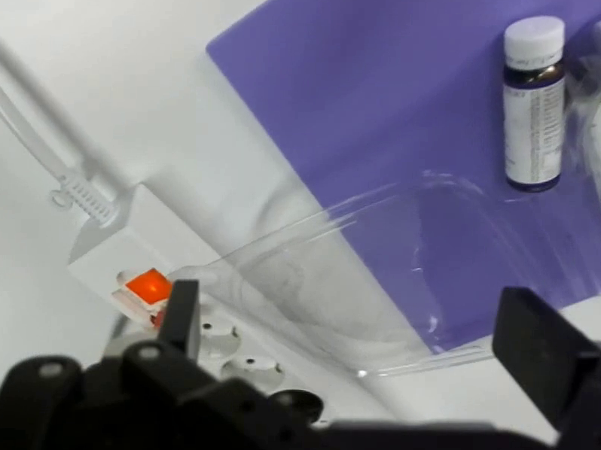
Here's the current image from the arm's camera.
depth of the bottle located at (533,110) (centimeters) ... 25
